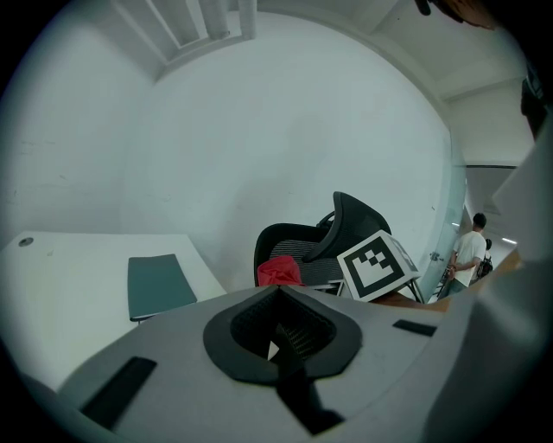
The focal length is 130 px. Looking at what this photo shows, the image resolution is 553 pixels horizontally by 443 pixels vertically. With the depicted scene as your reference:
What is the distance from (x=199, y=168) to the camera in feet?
1.767

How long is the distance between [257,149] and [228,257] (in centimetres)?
55.0

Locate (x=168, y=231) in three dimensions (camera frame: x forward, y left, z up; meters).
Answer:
(0.569, 0.580, -0.057)

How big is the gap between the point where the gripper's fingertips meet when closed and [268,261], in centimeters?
14.4

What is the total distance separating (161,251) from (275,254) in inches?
15.62

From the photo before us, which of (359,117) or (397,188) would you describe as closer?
(359,117)

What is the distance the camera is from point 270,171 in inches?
22.83

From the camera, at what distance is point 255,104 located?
50.5 centimetres

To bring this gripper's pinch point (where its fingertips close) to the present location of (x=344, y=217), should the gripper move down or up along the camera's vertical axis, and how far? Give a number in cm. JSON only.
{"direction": "up", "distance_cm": 5.9}

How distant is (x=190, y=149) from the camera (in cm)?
51.5

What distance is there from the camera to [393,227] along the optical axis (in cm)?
71.5

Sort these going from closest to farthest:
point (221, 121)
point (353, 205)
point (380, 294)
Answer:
1. point (380, 294)
2. point (353, 205)
3. point (221, 121)

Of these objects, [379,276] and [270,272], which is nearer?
[379,276]

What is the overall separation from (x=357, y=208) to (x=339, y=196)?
12.1cm

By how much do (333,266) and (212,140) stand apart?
28.03 inches

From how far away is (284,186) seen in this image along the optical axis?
59.9 cm

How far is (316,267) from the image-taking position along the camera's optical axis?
318 mm

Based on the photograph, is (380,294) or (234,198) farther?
(234,198)

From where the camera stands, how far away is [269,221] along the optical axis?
2.044ft

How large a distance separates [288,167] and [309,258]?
47.3 cm

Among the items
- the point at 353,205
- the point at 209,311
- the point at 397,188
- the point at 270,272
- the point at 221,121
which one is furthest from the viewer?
the point at 397,188

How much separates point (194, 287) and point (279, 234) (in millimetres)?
266

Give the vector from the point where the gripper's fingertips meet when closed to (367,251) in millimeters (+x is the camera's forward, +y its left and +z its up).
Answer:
(17, -93, 19)

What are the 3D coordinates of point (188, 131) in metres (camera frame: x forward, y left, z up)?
(0.495, 0.439, 0.438)

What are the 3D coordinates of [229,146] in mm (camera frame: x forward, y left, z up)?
(536, 224, 343)

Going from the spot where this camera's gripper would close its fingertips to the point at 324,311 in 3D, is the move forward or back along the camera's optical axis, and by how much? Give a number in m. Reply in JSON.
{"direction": "back", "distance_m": 0.047}

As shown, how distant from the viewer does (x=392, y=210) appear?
27.17 inches
